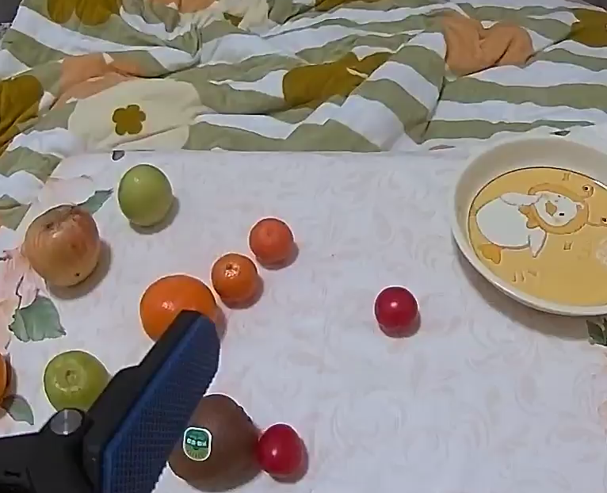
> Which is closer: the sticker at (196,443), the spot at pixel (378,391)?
the sticker at (196,443)
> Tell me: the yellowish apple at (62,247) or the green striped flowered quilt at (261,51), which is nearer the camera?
the yellowish apple
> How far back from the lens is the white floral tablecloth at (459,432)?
0.294 m
